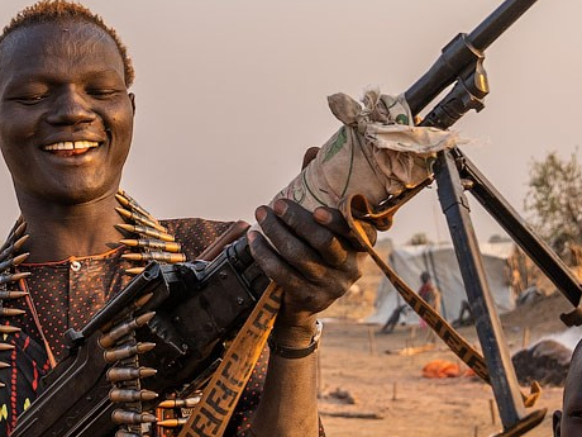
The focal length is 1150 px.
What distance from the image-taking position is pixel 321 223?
1576mm

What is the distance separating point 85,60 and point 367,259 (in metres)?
0.73

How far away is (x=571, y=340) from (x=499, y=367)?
67.1 feet

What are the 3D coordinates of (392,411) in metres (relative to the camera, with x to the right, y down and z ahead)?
(1.46, 2.77, 16.53)

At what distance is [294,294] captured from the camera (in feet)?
5.46

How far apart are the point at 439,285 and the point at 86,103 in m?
27.8

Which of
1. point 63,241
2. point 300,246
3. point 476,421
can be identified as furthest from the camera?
point 476,421

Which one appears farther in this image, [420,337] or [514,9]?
[420,337]

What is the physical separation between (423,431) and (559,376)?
10.7 feet

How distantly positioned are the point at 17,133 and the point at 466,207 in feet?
2.94

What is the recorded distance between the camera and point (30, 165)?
2118 mm

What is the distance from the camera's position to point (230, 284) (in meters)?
1.77

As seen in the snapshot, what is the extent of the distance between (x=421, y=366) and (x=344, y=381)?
8.27 ft

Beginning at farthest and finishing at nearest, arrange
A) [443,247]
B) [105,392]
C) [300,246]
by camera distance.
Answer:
[443,247]
[105,392]
[300,246]

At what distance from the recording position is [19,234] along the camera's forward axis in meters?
2.27

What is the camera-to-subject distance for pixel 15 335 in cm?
216

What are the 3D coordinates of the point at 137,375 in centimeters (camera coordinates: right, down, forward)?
(-25, 25, 184)

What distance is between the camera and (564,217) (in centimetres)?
2823

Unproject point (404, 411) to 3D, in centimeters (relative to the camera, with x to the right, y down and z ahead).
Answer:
(162, 277, 1650)

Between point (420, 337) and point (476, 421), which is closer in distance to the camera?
point (476, 421)

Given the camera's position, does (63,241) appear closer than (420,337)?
Yes

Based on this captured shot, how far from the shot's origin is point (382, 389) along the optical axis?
61.6 feet

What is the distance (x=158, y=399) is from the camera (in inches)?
77.6
